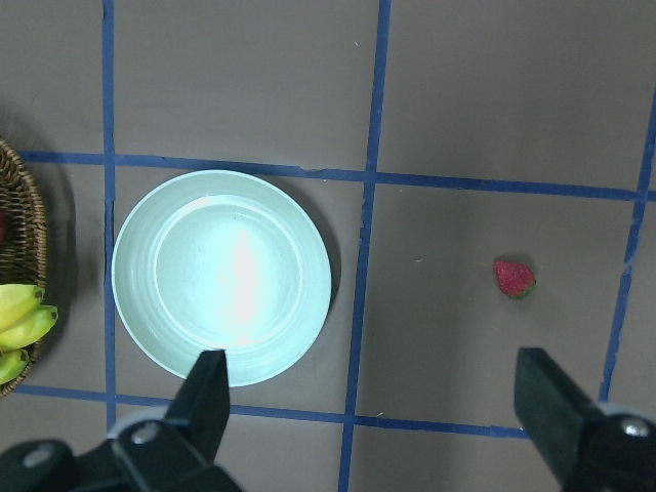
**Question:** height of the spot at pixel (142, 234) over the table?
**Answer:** Approx. 17 mm.

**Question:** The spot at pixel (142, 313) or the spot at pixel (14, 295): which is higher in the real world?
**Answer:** The spot at pixel (14, 295).

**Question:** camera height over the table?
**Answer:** Approx. 432 mm.

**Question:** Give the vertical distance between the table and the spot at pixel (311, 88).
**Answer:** Approx. 0 mm.

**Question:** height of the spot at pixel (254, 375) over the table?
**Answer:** Approx. 24 mm.

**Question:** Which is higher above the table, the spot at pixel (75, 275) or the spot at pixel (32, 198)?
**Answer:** The spot at pixel (32, 198).

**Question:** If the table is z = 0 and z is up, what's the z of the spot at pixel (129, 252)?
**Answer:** Approx. 20 mm.

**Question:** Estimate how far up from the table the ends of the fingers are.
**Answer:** Approx. 281 mm.

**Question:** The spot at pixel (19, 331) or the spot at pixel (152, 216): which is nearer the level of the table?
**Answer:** The spot at pixel (152, 216).

